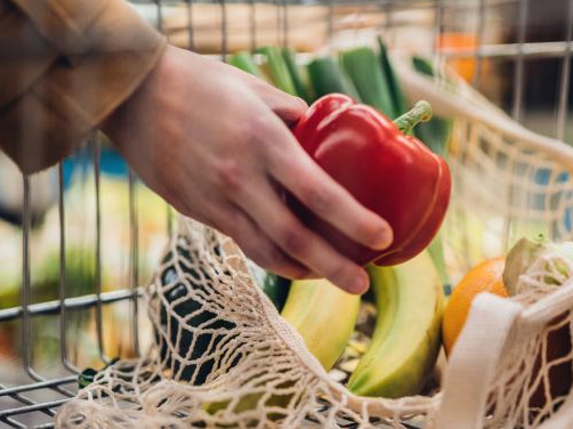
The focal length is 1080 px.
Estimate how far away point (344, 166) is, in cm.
50.0
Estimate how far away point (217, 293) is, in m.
0.545
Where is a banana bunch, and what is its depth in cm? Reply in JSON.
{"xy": [392, 331], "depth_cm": 59.1}
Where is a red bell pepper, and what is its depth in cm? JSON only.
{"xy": [377, 173], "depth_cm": 50.3}
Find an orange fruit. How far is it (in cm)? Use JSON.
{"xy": [466, 296], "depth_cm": 57.4}
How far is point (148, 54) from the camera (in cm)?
43.1
